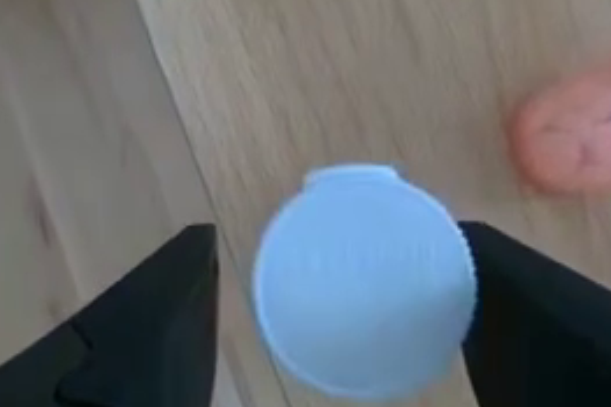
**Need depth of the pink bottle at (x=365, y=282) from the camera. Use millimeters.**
87 mm.

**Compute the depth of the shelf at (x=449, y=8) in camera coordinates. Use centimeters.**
15.6 cm.

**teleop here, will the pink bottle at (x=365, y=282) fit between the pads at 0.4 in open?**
No.

